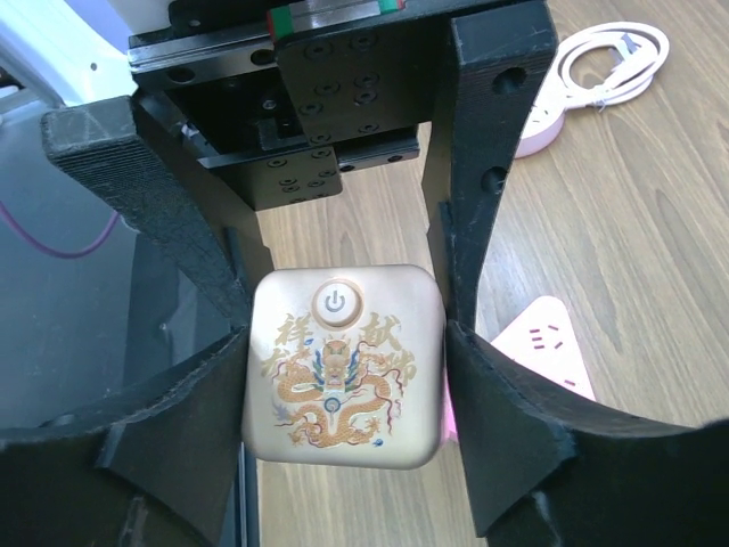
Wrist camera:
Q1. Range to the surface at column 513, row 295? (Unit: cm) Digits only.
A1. 38.7

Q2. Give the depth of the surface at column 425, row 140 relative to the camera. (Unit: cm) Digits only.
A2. 48.0

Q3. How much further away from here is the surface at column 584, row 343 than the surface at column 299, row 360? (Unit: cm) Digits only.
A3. 22.5

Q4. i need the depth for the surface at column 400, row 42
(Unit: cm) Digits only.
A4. 10.1

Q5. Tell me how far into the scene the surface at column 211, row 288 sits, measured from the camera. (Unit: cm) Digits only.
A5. 14.1

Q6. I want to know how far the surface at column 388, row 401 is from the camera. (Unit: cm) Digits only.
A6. 12.2

